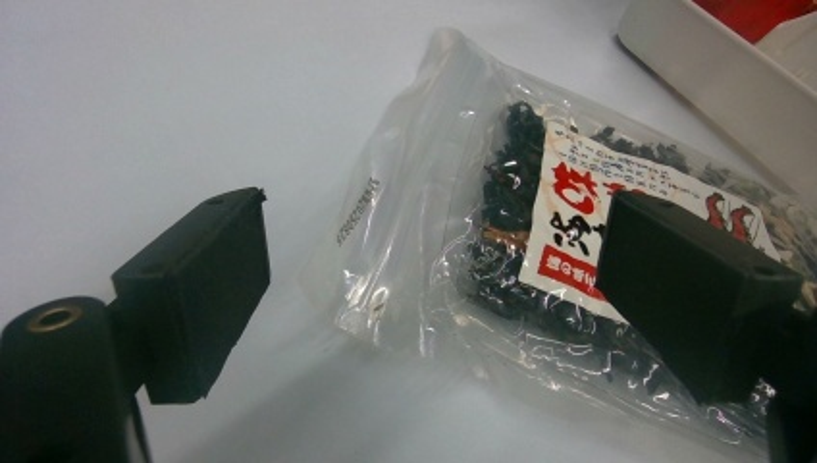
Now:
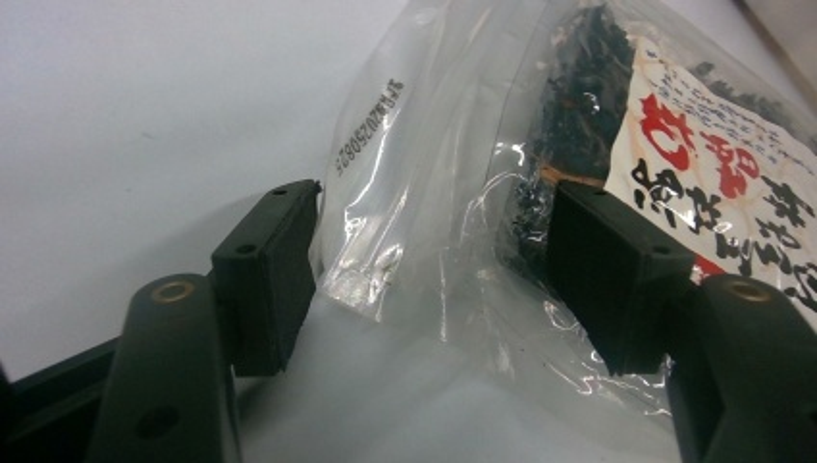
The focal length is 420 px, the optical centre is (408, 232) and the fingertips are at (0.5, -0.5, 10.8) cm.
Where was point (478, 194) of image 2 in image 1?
[439, 255]
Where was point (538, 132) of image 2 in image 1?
[481, 203]
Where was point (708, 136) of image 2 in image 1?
[609, 184]
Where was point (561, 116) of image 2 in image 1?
[495, 192]
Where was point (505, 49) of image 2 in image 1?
[449, 153]
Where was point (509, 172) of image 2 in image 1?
[461, 238]
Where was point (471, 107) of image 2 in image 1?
[428, 197]
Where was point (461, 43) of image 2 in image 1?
[418, 153]
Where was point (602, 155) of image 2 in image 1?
[526, 214]
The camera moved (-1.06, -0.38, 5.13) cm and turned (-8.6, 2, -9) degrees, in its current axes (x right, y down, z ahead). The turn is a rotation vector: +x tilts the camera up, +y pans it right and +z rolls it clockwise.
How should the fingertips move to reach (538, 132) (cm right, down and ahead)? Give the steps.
Match in image 1: (481, 203)
Lens distortion: small
With the camera's turn undone = (481, 203) rotated by (8.6, -2, 9) degrees = (476, 150)
Shift in x = 476 − 538 = -62 px
Pixels from centre = 476 − 408 = 68 px
Depth = (focal length × move right − pixels from centre × move ahead) / shift = (420 × (-1.06) − 68 × 5.13) / (-62) = (-445.2 − 348.84) / (-62) = -794.04 / (-62) = 12.8 cm
Right of the camera = (x − centre x) × depth / focal length = (538 − 408) × 12.8 / 420 = 4.0 cm
Down from the camera = (y − centre y) × depth / focal length = (132 − 232) × 12.8 / 420 = -3.0 cm
Offset = (right, down, depth) − fingertips = (4.0, -3.0, 12.8) − (0.5, -0.5, 10.8) = (3.5, -2.5, 2.0) cm
If I closed now, would that point be between the fingertips? no
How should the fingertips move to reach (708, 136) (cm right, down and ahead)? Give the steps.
Match in image 1: (609, 184)
Lens distortion: small
With the camera's turn undone = (609, 184) rotated by (8.6, -2, 9) degrees = (606, 152)
Shift in x = 606 − 708 = -102 px
Pixels from centre = 606 − 408 = 198 px
Depth = (focal length × move right − pixels from centre × move ahead) / shift = (420 × (-1.06) − 198 × 5.13) / (-102) = (-445.2 − 1015.74) / (-102) = -1460.94 / (-102) = 14.3 cm
Right of the camera = (x − centre x) × depth / focal length = (708 − 408) × 14.3 / 420 = 10.2 cm
Down from the camera = (y − centre y) × depth / focal length = (136 − 232) × 14.3 / 420 = -3.3 cm
Offset = (right, down, depth) − fingertips = (10.2, -3.3, 14.3) − (0.5, -0.5, 10.8) = (9.7, -2.8, 3.5) cm
If I closed now, would that point be between the fingertips? no
